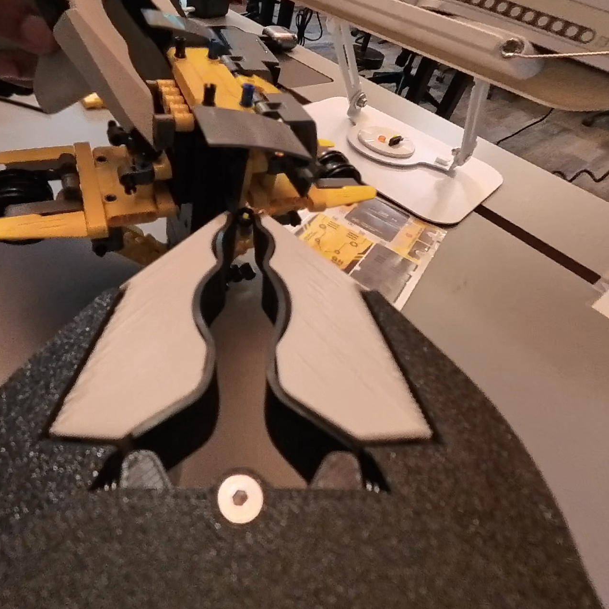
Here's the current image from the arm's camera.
Question: Estimate the camera's range to pixel (3, 252). Tell me briefly.
Answer: Pixel (3, 252) has a depth from the camera of 210 mm.

Question: How far off is pixel (388, 267) from whoever took this picture? Tell me briefly.
Answer: The z-distance from the camera to pixel (388, 267) is 296 mm.

Question: What depth does the camera see pixel (149, 421) at? Tell me briefly.
Answer: Pixel (149, 421) lies at roughly 65 mm from the camera.

Question: So is pixel (69, 53) further from the camera than 250 mm, would you say?
Answer: Nope

Question: Depth estimate for pixel (182, 336), please. Tell me briefly.
Answer: In camera coordinates, pixel (182, 336) has a depth of 81 mm.

Question: between pixel (4, 7) and pixel (294, 71) which is further from camera
Tell me briefly.
Answer: Between pixel (4, 7) and pixel (294, 71), the greater distance from the camera belongs to pixel (294, 71).

Question: How far from pixel (182, 336) is pixel (294, 71)? Tell me briefly.
Answer: The direct distance between pixel (294, 71) and pixel (182, 336) works out to 570 mm.

